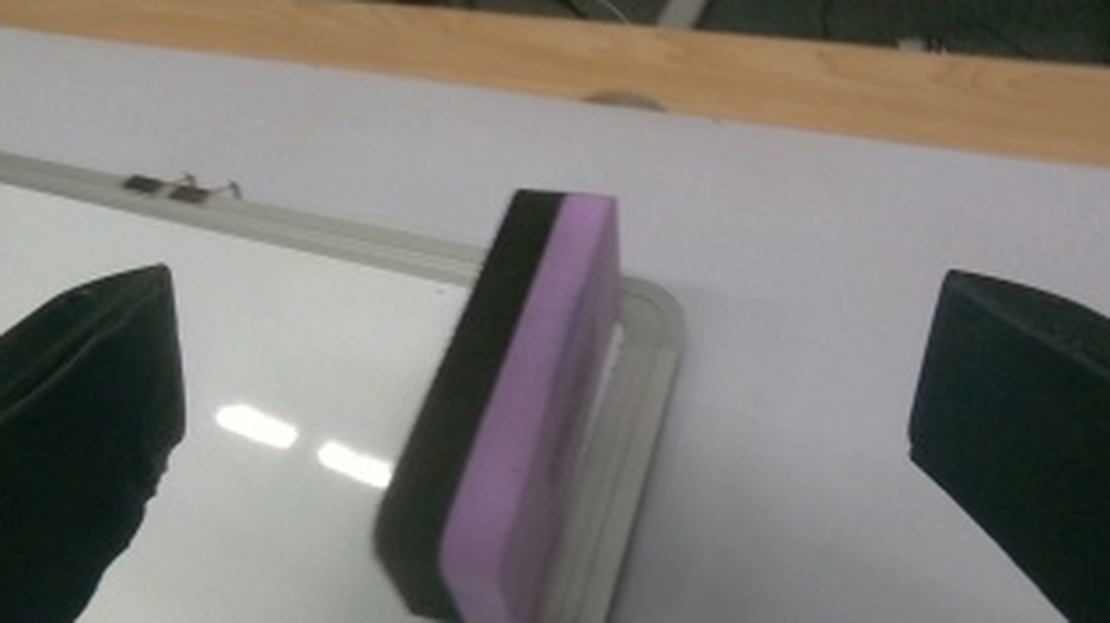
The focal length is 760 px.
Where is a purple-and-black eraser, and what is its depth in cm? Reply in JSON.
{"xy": [516, 414], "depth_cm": 16.4}
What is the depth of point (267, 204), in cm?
29.9
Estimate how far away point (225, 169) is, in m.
0.338
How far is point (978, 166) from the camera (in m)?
0.277
